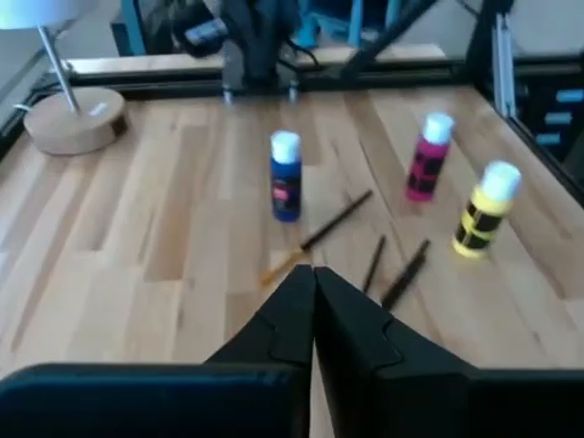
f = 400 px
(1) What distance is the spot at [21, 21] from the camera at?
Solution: About 41.6 centimeters
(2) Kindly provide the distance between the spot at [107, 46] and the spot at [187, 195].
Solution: About 294.1 centimeters
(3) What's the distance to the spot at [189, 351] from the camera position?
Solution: About 32.8 centimeters
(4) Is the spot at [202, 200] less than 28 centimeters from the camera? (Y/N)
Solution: N
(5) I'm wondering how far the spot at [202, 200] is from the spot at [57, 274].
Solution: About 17.2 centimeters
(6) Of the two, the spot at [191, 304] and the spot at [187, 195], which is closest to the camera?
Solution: The spot at [191, 304]
